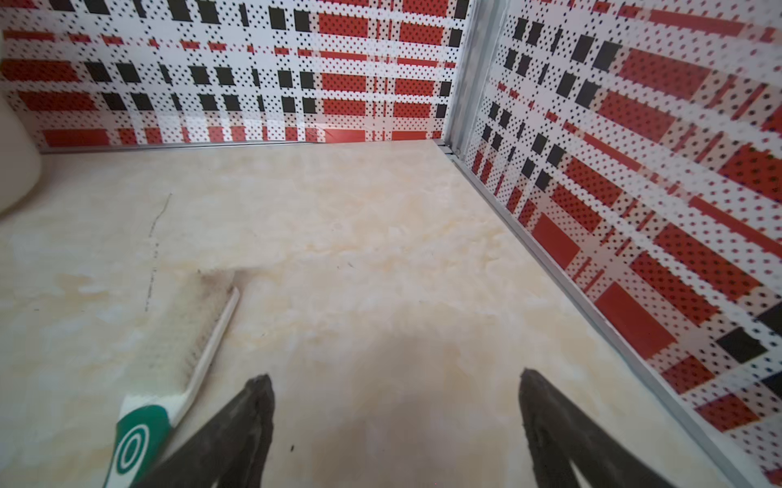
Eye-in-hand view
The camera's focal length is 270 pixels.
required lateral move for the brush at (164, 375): left
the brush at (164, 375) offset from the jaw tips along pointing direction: 2 inches
